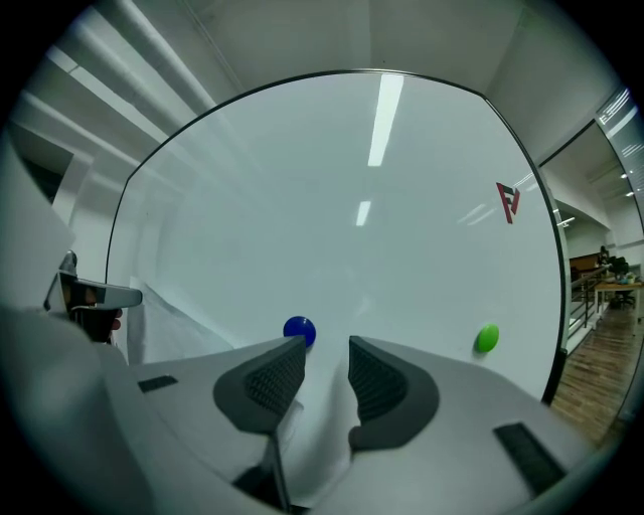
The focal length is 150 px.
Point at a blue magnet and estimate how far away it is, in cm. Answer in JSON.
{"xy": [299, 330], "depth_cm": 12.5}
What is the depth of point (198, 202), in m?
0.173
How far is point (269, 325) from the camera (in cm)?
13.2
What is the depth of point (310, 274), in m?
0.135
